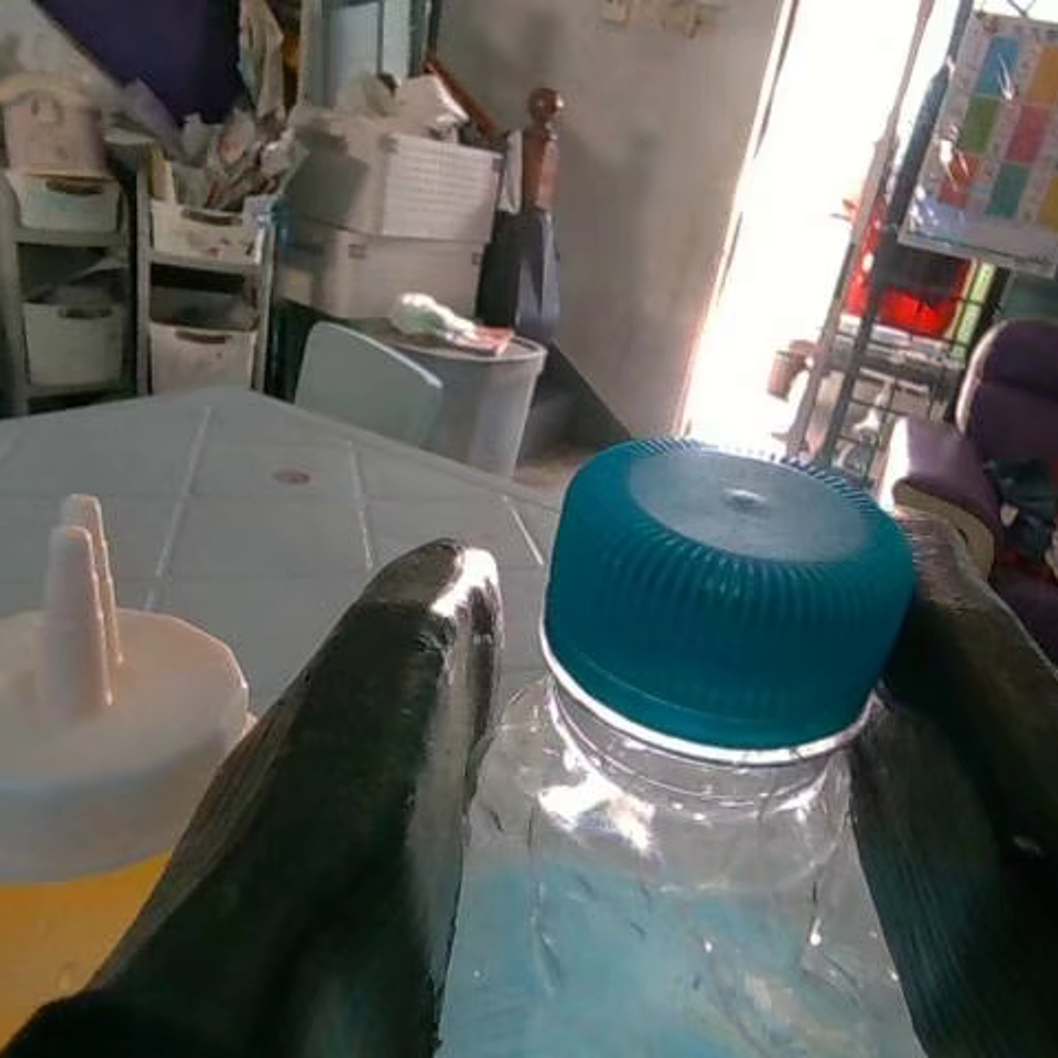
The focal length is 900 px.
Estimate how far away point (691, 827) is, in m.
0.085
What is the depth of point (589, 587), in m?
0.075
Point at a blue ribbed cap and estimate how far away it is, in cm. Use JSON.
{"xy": [730, 589], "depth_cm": 6.8}
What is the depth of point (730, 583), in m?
0.068
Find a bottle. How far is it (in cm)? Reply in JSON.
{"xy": [715, 655], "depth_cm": 6.9}
